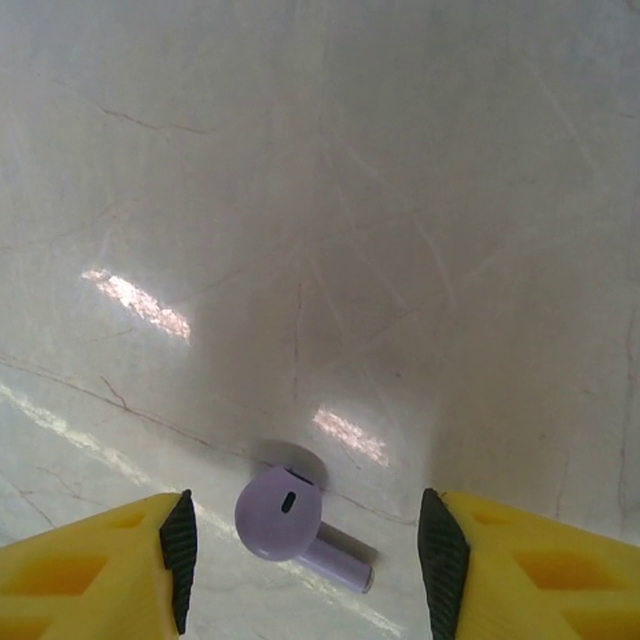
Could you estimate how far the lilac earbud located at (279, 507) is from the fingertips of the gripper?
0.2 in

